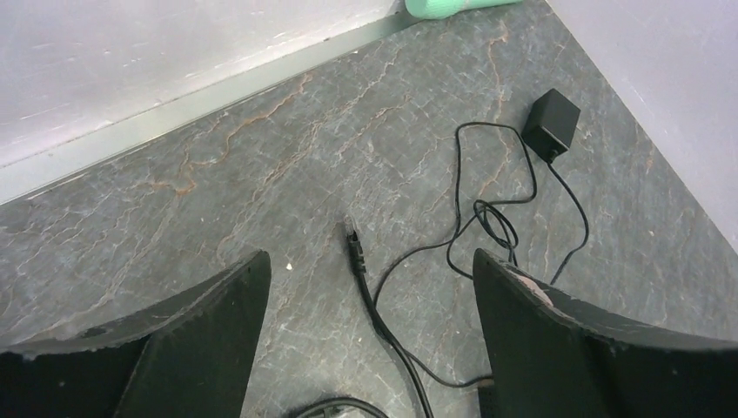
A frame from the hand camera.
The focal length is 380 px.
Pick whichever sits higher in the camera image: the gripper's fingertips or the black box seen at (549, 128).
The black box seen at (549, 128)
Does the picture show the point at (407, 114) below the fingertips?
No
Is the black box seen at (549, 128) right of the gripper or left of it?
Right
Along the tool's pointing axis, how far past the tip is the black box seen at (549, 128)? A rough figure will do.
241 mm
